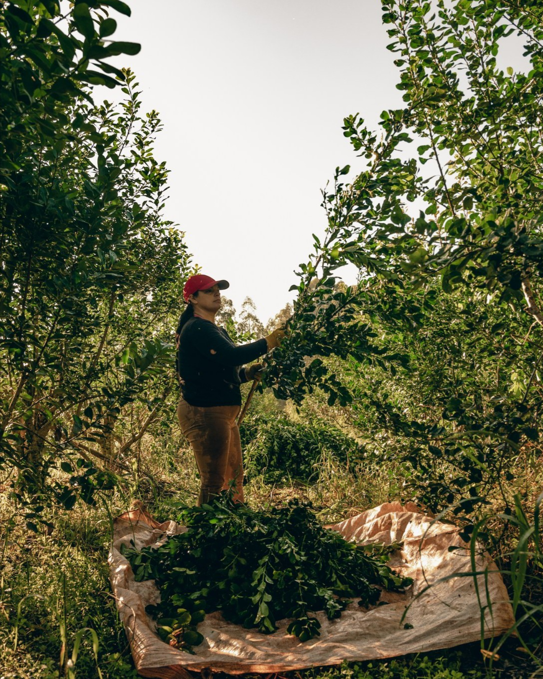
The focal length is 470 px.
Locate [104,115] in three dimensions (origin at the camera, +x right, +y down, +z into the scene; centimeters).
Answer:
(-144, -193, 404)

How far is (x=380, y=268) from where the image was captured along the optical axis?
8.45ft

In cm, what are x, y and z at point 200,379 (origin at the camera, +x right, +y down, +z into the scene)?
(-58, 32, 383)

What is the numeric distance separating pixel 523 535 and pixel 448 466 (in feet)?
6.71

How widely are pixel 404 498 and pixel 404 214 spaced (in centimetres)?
338

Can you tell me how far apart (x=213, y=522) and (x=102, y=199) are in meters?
2.10

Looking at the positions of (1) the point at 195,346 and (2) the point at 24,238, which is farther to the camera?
(1) the point at 195,346

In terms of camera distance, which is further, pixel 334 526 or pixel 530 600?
pixel 334 526

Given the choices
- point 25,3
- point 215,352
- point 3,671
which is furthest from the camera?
point 215,352

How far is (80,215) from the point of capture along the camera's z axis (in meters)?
2.19

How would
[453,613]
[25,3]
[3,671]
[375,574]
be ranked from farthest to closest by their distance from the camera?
1. [375,574]
2. [453,613]
3. [3,671]
4. [25,3]

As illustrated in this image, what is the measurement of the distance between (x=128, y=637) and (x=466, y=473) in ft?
6.73

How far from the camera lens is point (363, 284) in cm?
289

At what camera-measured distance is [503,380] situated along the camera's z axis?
378 centimetres

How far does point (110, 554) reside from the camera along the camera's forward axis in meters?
3.18

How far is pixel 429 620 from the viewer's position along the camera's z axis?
2559 millimetres

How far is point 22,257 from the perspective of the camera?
2.25 meters

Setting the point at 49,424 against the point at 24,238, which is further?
the point at 49,424

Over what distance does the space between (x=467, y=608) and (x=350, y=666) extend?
27.9 inches

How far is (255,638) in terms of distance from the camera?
8.45 ft

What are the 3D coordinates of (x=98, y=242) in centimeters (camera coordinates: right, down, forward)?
(-85, -48, 229)

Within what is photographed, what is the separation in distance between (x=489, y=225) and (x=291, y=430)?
6.33 metres

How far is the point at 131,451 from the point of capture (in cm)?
575
